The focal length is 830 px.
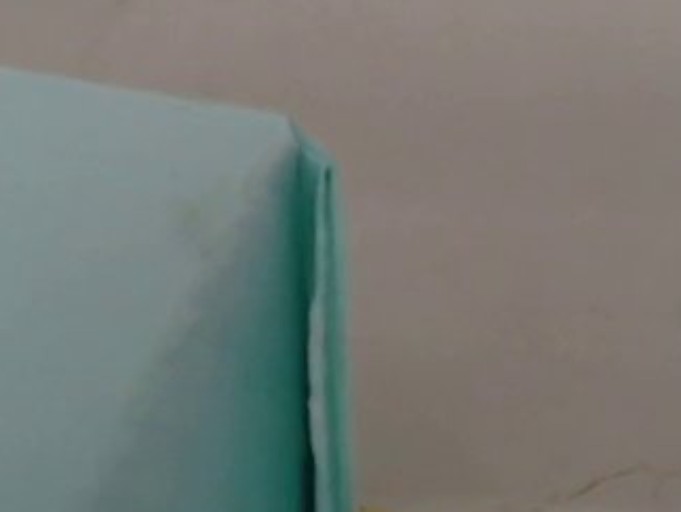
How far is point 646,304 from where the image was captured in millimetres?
175

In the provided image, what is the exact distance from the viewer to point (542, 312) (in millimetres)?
176

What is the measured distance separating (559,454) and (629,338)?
0.03 meters

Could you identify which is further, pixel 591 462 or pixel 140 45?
pixel 140 45

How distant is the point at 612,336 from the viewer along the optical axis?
174 millimetres

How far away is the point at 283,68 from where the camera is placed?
191 mm

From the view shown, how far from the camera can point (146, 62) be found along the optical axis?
194mm

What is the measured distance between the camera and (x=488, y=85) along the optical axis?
0.19 meters

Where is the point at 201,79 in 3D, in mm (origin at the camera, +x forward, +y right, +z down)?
(192, -33, -41)

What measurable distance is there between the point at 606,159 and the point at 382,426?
7.5cm

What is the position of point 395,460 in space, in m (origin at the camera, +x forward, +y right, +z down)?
(0.172, 0.011, 0.042)

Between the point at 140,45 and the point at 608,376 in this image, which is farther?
the point at 140,45

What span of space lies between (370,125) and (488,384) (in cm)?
6.2

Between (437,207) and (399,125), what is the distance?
2.1 cm

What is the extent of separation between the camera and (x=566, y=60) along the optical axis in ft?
0.61

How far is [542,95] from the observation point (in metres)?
0.18

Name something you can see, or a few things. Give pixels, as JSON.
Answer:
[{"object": "paper box", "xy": [317, 449]}]
